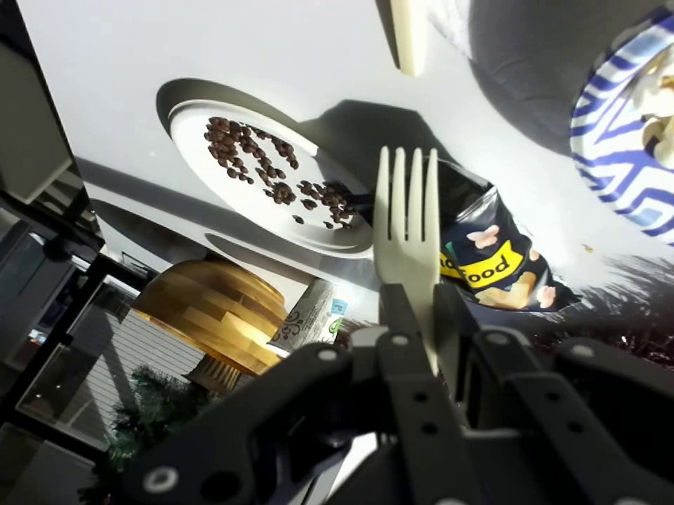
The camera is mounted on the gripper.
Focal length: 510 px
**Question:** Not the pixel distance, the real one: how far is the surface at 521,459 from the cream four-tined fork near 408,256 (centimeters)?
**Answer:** 9.7 centimeters

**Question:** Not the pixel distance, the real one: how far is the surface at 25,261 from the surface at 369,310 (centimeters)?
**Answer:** 423.6 centimeters

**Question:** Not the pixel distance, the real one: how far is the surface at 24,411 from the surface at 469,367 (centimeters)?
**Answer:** 169.8 centimeters

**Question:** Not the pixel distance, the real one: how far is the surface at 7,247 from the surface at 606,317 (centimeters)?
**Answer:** 442.9 centimeters

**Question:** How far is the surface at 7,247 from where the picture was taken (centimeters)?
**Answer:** 390.3 centimeters

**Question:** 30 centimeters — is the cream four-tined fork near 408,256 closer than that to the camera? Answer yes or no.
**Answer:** Yes

